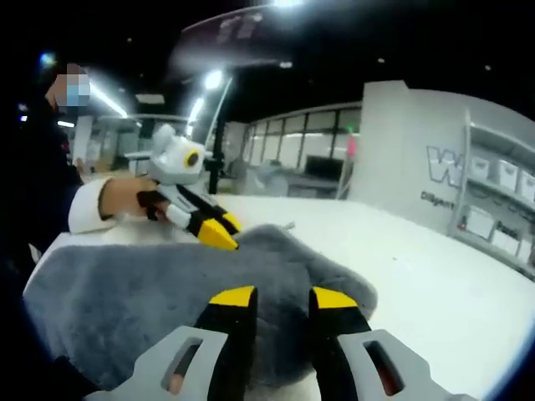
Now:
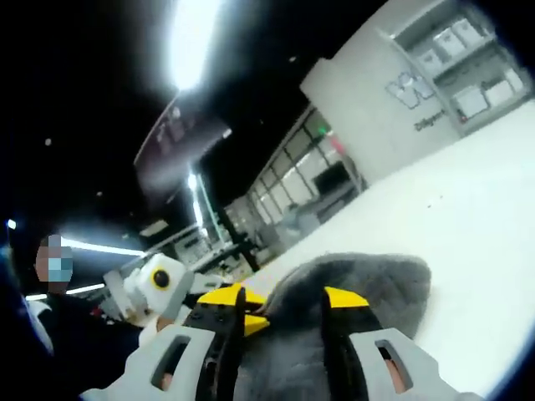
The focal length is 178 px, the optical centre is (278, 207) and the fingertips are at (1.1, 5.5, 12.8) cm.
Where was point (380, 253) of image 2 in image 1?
[342, 264]
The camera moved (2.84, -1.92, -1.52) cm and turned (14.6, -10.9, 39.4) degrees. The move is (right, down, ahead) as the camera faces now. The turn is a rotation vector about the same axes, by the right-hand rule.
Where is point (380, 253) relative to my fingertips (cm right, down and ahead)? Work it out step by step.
In image 1: (342, 264)
Lens distortion: too large to triangulate
Depth ~ 23.3 cm
Right of the camera ~ 15.6 cm
Down from the camera ~ 7.0 cm
Offset = (right, down, depth) - fingertips = (15.6, 7.0, 23.3) - (1.1, 5.5, 12.8) = (14.5, 1.5, 10.5) cm
Between the fingers? no
